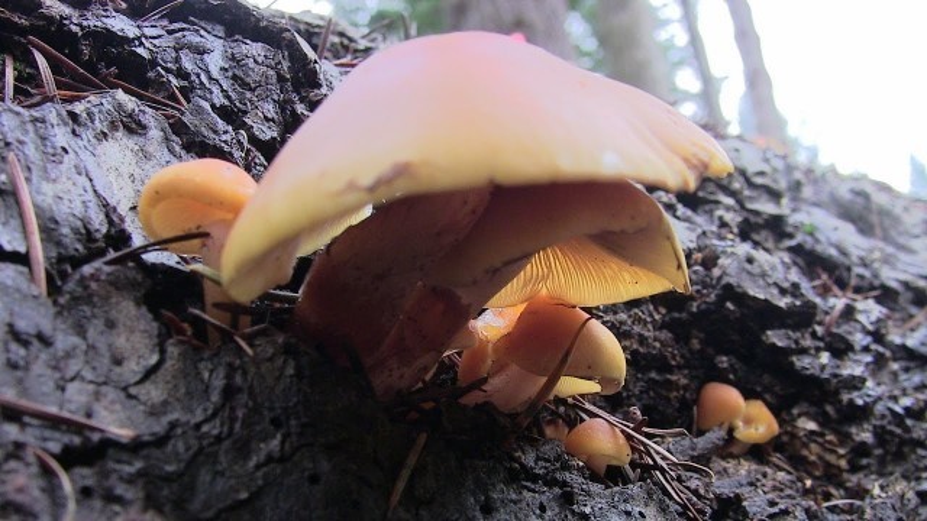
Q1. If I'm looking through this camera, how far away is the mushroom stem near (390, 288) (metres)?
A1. about 0.127 m

